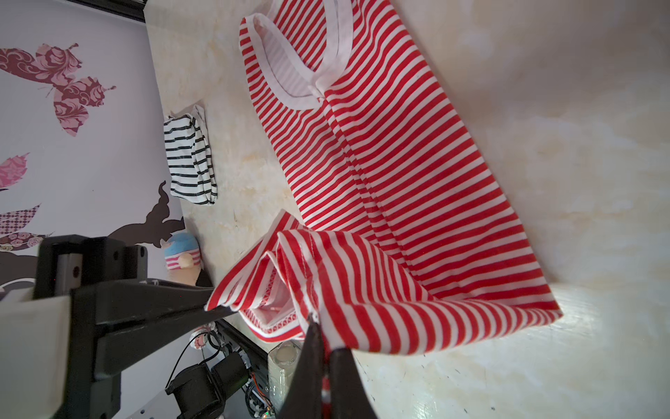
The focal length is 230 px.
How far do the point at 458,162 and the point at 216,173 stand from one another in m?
0.417

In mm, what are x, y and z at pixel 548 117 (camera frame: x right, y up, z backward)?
(136, 48, -144)

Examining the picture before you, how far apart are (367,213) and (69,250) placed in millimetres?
212

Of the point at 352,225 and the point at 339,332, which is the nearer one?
the point at 339,332

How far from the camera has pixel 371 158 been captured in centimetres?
21.3

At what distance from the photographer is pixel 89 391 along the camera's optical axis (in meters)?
0.123

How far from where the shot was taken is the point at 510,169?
0.527ft

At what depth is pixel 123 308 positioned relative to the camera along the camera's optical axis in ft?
0.450

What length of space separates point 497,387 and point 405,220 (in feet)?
0.478

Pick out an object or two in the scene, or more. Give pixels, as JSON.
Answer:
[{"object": "striped cloth", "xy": [381, 290]}]

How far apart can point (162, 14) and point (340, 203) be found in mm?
572

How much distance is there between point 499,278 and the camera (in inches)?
6.45

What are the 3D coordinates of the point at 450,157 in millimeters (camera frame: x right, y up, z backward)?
(92, 30, -175)

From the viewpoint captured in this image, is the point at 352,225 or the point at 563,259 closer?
the point at 563,259

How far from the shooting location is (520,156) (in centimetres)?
15.6

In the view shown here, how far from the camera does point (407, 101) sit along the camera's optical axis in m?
0.187

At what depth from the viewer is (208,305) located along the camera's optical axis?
15.8 centimetres

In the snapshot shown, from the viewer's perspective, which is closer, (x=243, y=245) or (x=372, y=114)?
(x=372, y=114)
